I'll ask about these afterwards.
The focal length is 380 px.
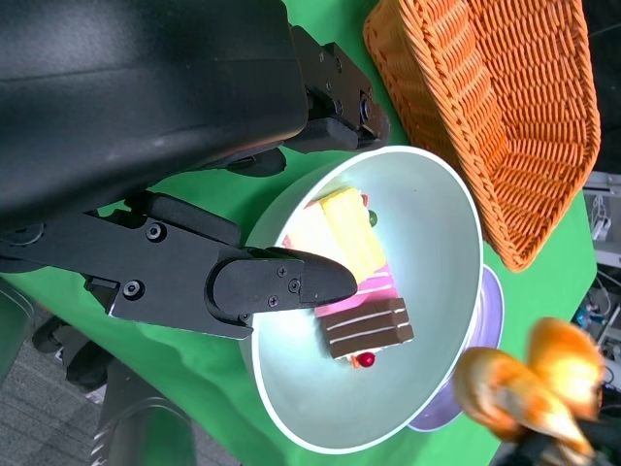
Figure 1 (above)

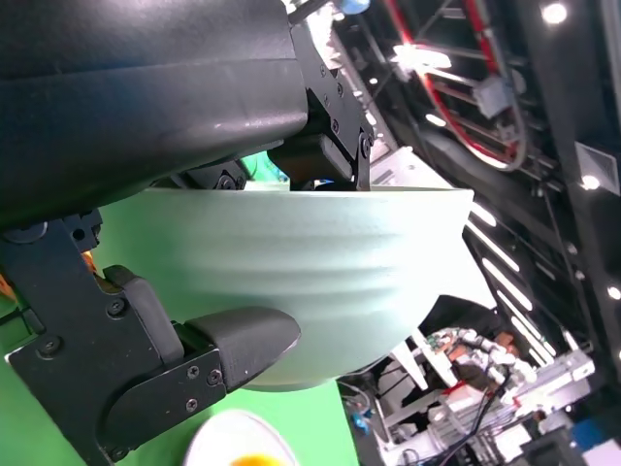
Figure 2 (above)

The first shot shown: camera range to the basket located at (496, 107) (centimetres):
41.7
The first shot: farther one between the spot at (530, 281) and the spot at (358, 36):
spot at (530, 281)
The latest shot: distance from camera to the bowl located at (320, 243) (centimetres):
9.4
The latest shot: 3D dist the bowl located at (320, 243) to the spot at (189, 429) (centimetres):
32.1
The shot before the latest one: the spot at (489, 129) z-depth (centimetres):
41.0
